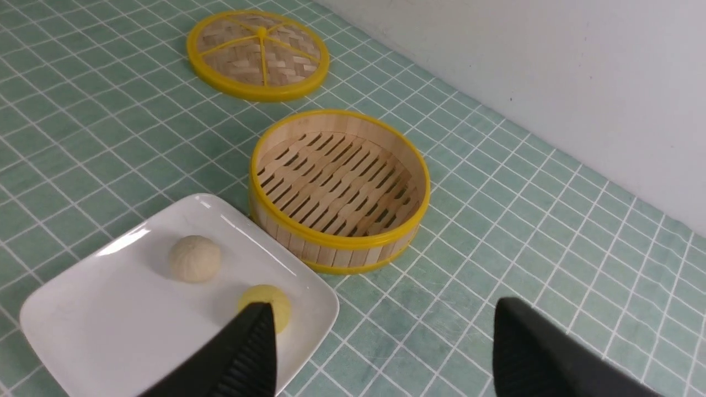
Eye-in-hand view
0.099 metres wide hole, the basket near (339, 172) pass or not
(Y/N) N
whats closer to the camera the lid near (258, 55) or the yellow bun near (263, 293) Looks like the yellow bun.
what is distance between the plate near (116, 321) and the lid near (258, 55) Roughly 0.463 metres.
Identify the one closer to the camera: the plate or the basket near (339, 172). I'd say the plate.
